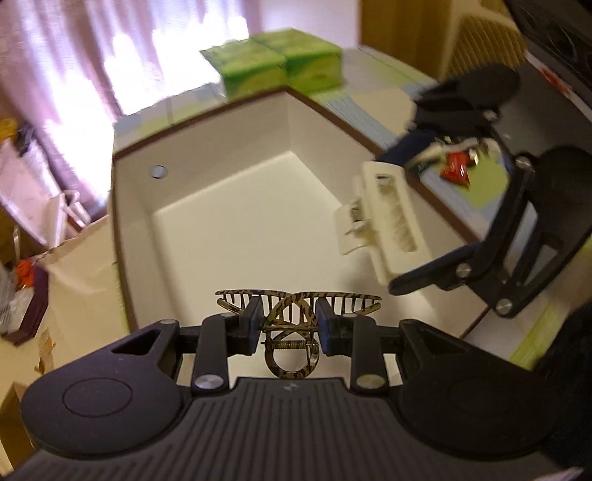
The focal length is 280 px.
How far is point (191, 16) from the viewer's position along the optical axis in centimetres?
102.4

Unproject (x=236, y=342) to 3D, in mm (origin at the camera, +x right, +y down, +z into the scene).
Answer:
(-20, 39, 94)

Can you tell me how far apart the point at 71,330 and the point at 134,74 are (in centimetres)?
125.6

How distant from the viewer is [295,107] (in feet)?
1.063

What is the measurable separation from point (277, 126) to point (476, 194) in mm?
312

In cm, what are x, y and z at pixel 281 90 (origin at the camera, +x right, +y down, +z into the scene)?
(-1.4, -18.9, 32.8)

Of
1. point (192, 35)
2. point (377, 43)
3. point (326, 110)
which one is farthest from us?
point (192, 35)

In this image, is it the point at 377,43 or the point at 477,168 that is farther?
the point at 377,43

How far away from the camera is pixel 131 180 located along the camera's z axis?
0.301 m

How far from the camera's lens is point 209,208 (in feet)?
1.184

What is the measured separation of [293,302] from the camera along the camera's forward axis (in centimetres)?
12.8

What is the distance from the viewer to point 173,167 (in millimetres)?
326

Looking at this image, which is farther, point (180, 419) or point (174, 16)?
point (174, 16)

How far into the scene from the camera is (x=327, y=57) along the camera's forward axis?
18.65 inches

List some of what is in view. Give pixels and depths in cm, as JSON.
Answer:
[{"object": "green carton", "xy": [281, 67], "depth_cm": 45.4}, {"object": "open box", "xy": [237, 207], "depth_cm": 35.9}, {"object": "red packet", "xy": [457, 172], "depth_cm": 34.8}, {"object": "checked desk", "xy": [488, 200], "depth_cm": 33.6}, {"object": "tortoiseshell hair clip", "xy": [292, 315], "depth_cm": 12.7}]

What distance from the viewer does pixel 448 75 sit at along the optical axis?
88.2 cm

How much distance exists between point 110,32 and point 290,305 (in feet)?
5.028

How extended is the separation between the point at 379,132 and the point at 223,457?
0.488m
